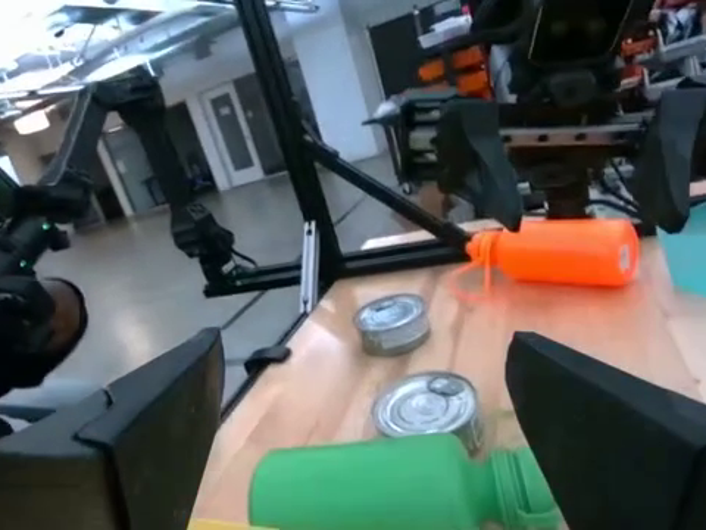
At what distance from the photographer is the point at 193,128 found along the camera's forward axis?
5.317 meters

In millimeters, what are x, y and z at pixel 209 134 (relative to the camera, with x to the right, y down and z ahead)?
(-1657, -1496, 5323)

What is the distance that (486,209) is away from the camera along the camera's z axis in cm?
25.0

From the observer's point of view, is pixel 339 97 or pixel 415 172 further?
pixel 339 97

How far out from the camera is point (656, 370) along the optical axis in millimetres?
397

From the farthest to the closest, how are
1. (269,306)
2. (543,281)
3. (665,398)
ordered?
(269,306) → (543,281) → (665,398)

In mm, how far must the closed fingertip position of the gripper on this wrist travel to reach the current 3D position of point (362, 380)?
399

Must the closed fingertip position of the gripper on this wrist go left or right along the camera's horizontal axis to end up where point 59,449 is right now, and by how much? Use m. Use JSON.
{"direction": "left", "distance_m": 0.037}

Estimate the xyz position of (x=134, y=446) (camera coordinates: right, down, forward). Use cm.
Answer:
(-3.0, 2.5, 6.3)

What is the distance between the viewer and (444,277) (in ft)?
2.242

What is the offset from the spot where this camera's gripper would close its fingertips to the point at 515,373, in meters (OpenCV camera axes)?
(0.032, 0.004, -0.006)

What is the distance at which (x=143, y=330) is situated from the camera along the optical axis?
3.318 m

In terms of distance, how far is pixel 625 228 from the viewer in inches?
20.88

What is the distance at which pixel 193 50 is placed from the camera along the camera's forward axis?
515.9cm

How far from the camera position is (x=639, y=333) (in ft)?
1.469

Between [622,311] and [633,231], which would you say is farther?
[633,231]

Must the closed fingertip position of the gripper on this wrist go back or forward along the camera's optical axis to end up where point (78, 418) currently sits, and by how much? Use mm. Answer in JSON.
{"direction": "back", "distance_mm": 48}

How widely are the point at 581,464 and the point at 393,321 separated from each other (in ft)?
1.455

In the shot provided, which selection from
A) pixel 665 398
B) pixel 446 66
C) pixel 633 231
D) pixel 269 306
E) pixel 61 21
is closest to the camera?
pixel 665 398

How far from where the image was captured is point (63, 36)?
188.81 inches

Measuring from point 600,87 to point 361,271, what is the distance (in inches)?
20.78

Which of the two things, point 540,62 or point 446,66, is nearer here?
point 540,62

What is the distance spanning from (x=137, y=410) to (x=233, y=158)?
5624mm

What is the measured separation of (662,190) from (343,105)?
5244 mm

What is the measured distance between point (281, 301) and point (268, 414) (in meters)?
2.693

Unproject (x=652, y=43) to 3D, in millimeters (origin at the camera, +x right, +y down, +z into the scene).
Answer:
(1098, -816, 1819)

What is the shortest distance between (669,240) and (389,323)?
286 millimetres
